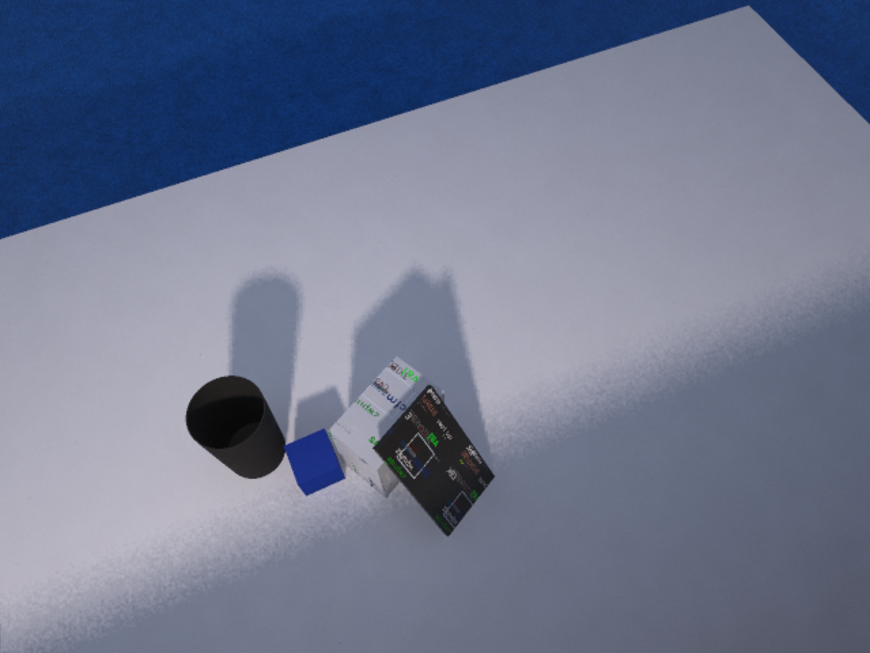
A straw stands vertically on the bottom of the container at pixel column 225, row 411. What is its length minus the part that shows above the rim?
14.9 centimetres.
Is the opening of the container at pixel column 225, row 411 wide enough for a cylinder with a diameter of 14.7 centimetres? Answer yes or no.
No.
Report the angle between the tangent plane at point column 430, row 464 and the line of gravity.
34°.
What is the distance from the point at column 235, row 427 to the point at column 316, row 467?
15.6 centimetres.
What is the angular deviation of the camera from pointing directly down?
28°.
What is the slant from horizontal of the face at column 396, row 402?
0°.
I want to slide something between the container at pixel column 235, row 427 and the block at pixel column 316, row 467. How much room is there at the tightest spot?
1.0 centimetres.
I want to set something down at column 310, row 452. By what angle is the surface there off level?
0°.
